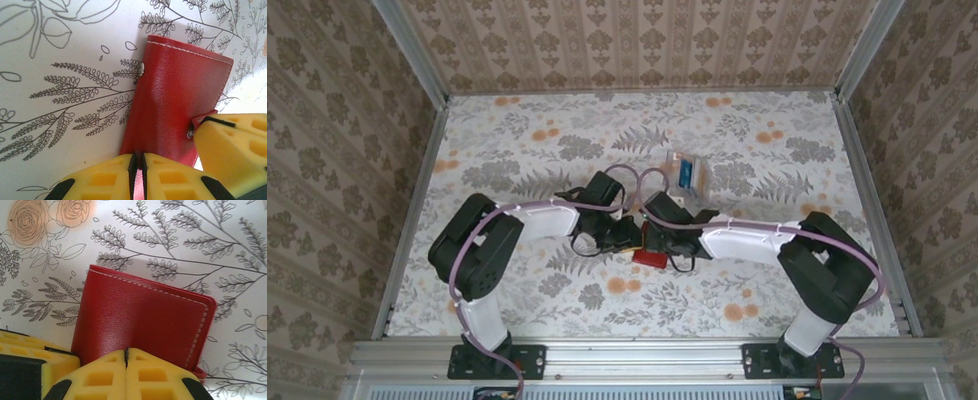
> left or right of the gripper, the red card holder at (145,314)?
right
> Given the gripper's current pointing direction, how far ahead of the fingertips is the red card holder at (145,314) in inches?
0.6
